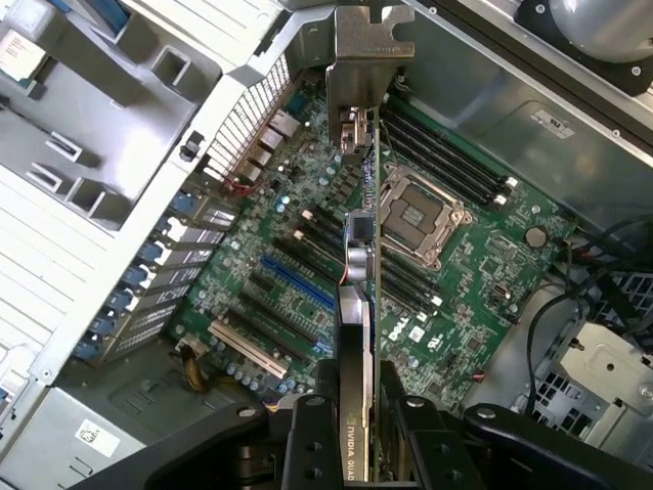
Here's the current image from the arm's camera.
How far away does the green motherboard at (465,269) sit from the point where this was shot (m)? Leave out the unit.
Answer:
0.398
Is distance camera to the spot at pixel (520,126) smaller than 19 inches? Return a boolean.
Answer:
True
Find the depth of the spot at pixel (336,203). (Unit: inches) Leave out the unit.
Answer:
15.6
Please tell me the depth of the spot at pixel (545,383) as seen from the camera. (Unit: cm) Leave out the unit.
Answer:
39.9
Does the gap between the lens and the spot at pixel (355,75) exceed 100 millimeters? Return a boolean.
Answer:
True
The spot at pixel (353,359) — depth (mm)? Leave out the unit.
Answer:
150
